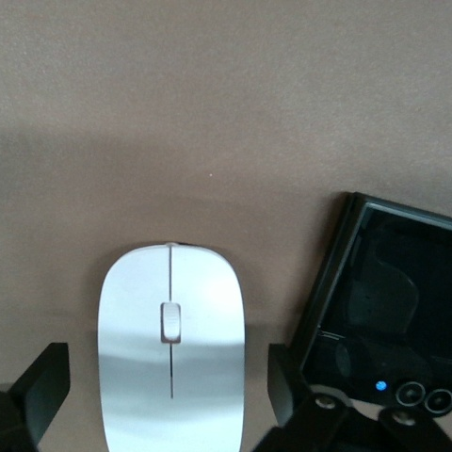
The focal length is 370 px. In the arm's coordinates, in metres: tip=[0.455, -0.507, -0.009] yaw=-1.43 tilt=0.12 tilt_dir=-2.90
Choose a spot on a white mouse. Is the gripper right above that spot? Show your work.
White mouse: at (170, 354)
Where the gripper would land: (168, 368)
Gap right in the picture ≈ 0.003 m
Gap up in the picture ≈ 0.022 m
Picture right, in the arm's axes = (cos(yaw), sin(yaw)) = (cos(-1.43), sin(-1.43)) = (0.140, -0.990)
Picture up, in the arm's axes = (-sin(yaw), cos(yaw)) = (0.990, 0.140)
Move = gap right × picture right + gap up × picture up = 0.003 × (0.140, -0.990) + 0.022 × (0.990, 0.140) = (0.022, 0.000) m
New position = tip + move = (0.455, -0.507) + (0.022, 0.000) = (0.477, -0.507) m
Distance to move = √(0.022² + 0.000²) = 0.022 m
Lined up (within 0.02 m)? 0.022 ≥ 0.02, so no
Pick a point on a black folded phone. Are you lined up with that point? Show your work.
Black folded phone: at (400, 301)
Where the gripper would land: (168, 368)
Gap right in the picture ≈ 0.092 m
Gap up in the picture ≈ 0.037 m
Picture right, in the arm's axes = (cos(yaw), sin(yaw)) = (cos(-1.43), sin(-1.43)) = (0.140, -0.990)
Picture up, in the arm's axes = (-sin(yaw), cos(yaw)) = (0.990, 0.140)
Move = gap right × picture right + gap up × picture up = 0.092 × (0.140, -0.990) + 0.037 × (0.990, 0.140) = (0.050, -0.086) m
New position = tip + move = (0.455, -0.507) + (0.050, -0.086) = (0.505, -0.593) m
Distance to move = √(0.050² + (-0.086)²) = 0.099 m
Lined up (within 0.02 m)? 0.099 ≥ 0.02, so no
